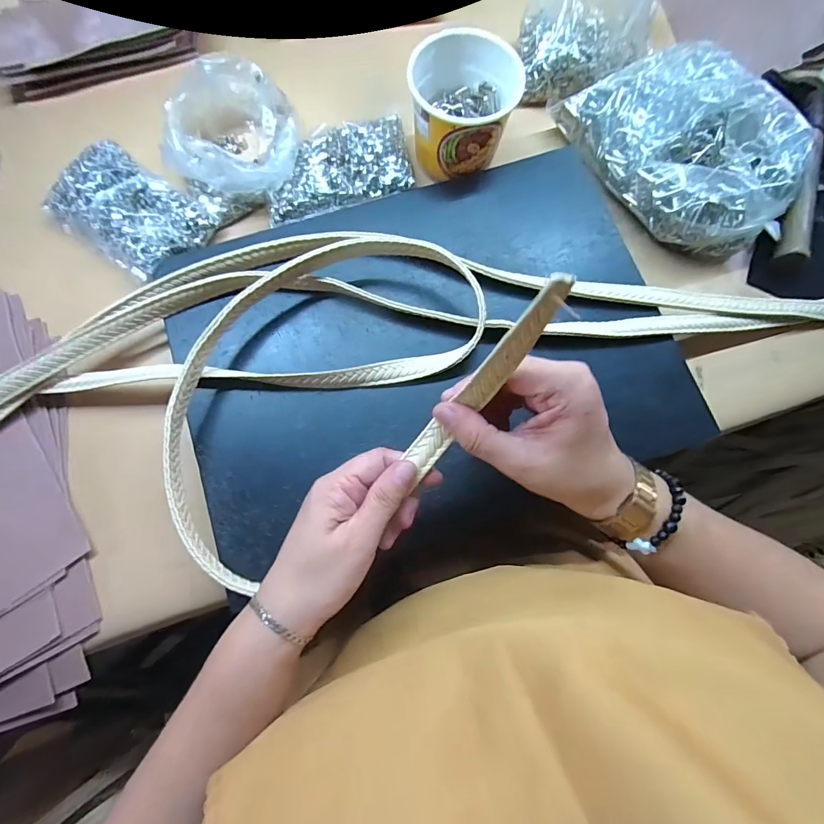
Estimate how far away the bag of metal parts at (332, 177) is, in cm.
37.6
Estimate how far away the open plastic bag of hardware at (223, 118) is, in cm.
36.5
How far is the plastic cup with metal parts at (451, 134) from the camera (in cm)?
35.5
